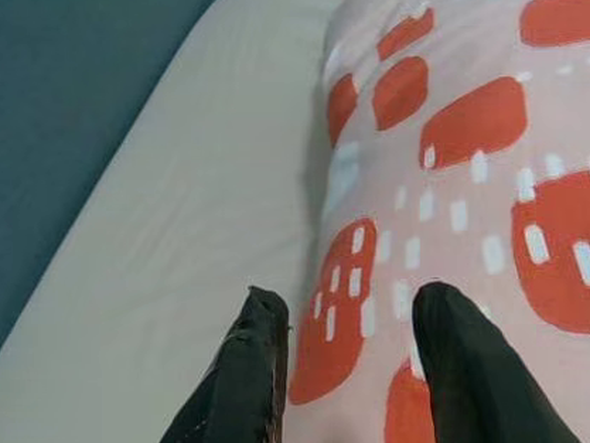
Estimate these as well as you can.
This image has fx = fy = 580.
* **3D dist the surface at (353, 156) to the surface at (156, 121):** 44cm
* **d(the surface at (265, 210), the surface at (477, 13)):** 26cm
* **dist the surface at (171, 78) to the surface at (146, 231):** 31cm
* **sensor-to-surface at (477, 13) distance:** 34cm
